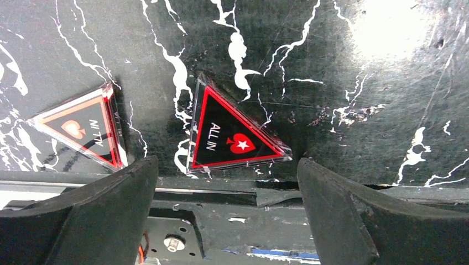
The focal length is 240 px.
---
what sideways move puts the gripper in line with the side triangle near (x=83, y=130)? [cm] 9.2 centimeters left
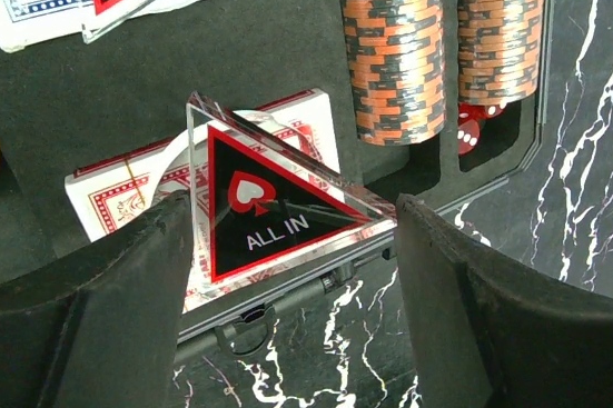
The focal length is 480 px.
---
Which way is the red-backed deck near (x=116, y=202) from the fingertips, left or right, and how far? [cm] 5.5 centimeters left
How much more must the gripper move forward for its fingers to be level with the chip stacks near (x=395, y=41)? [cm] approx. 5.0 centimeters
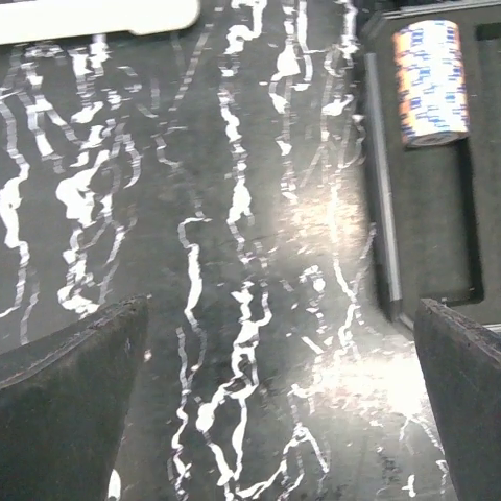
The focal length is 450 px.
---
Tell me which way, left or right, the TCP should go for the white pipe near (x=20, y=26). left
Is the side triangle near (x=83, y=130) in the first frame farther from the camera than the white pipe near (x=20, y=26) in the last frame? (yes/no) no
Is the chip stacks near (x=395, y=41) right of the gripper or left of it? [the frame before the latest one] right
